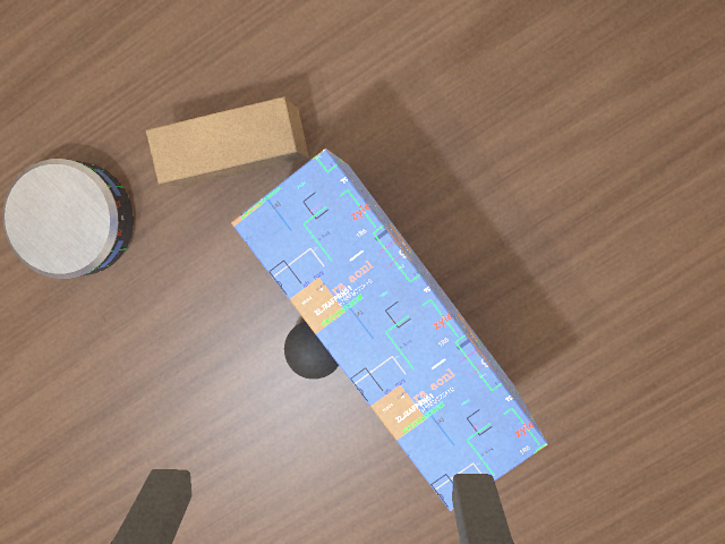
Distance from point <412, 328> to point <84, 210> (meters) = 0.256
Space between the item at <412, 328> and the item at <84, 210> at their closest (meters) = 0.108
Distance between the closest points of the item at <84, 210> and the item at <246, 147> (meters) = 0.042
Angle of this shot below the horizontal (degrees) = 83
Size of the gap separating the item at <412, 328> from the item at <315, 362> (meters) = 0.011
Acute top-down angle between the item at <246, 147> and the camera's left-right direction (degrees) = 12
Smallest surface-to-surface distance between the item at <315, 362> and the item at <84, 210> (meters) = 0.138
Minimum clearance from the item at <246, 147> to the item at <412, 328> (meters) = 0.021
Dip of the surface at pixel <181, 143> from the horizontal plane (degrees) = 0
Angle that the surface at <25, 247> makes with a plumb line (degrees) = 90
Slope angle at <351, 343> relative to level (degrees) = 0
